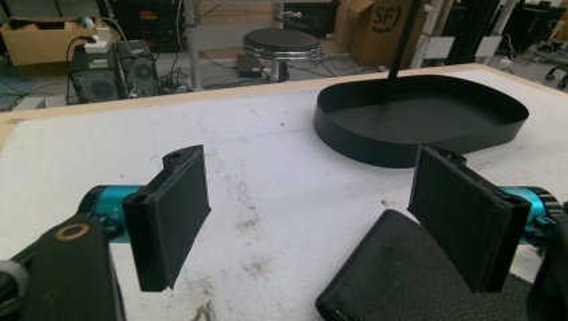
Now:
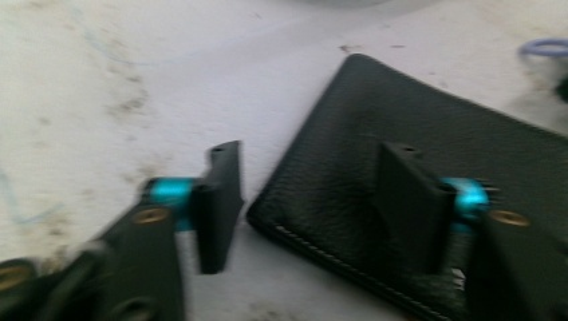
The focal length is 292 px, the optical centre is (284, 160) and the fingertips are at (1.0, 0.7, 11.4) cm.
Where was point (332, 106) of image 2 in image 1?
[373, 242]
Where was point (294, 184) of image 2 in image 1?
[348, 287]
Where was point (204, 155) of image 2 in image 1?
[290, 261]
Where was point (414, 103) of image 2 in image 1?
[431, 249]
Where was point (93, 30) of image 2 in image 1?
[229, 174]
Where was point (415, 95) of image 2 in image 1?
[430, 242]
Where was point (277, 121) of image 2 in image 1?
[336, 246]
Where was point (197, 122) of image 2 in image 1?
[287, 239]
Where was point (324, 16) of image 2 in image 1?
[371, 179]
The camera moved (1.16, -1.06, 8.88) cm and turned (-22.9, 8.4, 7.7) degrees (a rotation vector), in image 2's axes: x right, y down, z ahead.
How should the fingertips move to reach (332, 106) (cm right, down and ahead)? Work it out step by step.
Same point in image 1: (373, 242)
Lens distortion: small
Without the rotation = (373, 242) rotated by (22.9, -8.4, -7.7) degrees = (328, 113)
Shift in y = 113 - 106 = 7 px, too small to triangulate
Depth ≈ 14.0 cm
Right of the camera = (x - centre x) × depth / focal length = (332 - 284) × 14.0 / 292 = 2.3 cm
Down from the camera = (y - centre y) × depth / focal length = (106 - 160) × 14.0 / 292 = -2.6 cm
Offset = (right, down, depth) - fingertips = (2.3, -2.6, 14.0) - (1.0, 0.7, 11.4) = (1.3, -3.3, 2.6) cm
Between the fingers? no
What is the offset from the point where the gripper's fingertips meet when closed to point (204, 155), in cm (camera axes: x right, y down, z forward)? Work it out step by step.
Same point in image 1: (290, 261)
Lens distortion: small
Without the rotation = (290, 261) rotated by (22.9, -8.4, -7.7) degrees = (253, 142)
Shift in x = 253 - 204 = 49 px
Pixels from centre = 253 - 284 = -31 px
Depth = (focal length × move right - pixels from centre × move ahead) / shift = (292 × 1.16 - (-31) × 8.88) / 49 = (338.72 - (-275.28)) / 49 = 614 / 49 = 12.5 cm
Right of the camera = (x - centre x) × depth / focal length = (204 - 284) × 12.5 / 292 = -3.4 cm
Down from the camera = (y - centre y) × depth / focal length = (155 - 160) × 12.5 / 292 = -0.2 cm
Offset = (right, down, depth) - fingertips = (-3.4, -0.2, 12.5) - (1.0, 0.7, 11.4) = (-4.4, -0.9, 1.1) cm
Between the fingers? maybe
